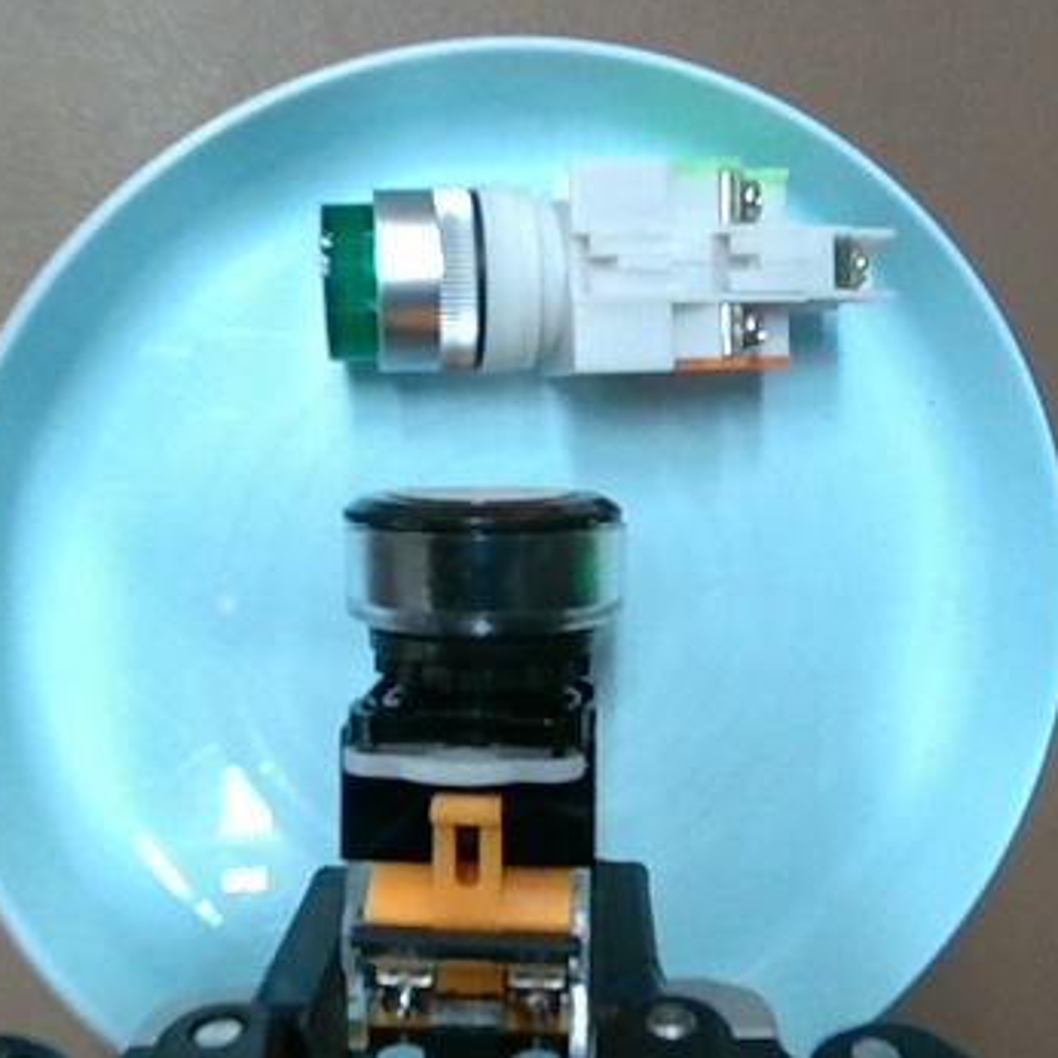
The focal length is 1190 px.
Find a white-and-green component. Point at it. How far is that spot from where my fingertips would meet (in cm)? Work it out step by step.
Where the fingertips would meet: pixel (479, 934), depth ≈ 16.4 cm
White-and-green component: pixel (591, 282), depth ≈ 16.6 cm
Ahead = object depth − fingertip depth = 16.6 − 16.4 = 0.2 cm
Right of the fingertips ≈ 1.6 cm
Down from the fingertips ≈ -9.1 cm
Straight-line distance = √(ahead² + right² + down²) = √(0.2² + 1.6² + (-9.1)²) = 9.2 cm
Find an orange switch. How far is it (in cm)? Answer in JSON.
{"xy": [472, 750], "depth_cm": 13.8}
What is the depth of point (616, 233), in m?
0.17
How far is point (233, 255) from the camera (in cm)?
18.6
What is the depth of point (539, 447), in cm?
20.1
